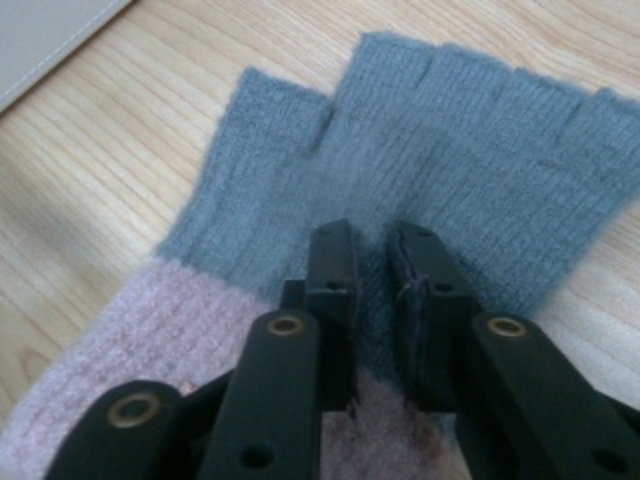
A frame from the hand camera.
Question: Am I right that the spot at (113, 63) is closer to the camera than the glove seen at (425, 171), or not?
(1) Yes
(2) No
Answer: 2

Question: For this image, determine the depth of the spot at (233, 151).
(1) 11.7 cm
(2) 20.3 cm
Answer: 1

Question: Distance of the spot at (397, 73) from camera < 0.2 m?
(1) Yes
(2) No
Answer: 1

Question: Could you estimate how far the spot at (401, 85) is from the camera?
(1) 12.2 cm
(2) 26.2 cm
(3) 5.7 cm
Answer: 1

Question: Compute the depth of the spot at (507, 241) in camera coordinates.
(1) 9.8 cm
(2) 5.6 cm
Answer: 1

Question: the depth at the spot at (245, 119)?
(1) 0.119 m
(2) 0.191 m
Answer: 1

